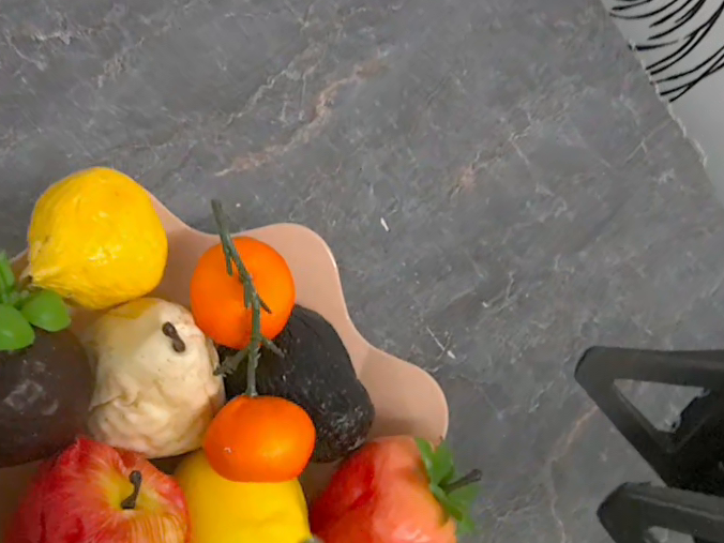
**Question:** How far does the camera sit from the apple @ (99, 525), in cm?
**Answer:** 25.4 cm

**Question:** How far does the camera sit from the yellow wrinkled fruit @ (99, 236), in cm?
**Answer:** 27.7 cm

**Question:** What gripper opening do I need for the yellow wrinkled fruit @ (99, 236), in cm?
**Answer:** 5.2 cm

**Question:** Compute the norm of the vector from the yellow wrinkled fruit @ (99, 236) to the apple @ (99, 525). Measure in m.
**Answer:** 0.103 m

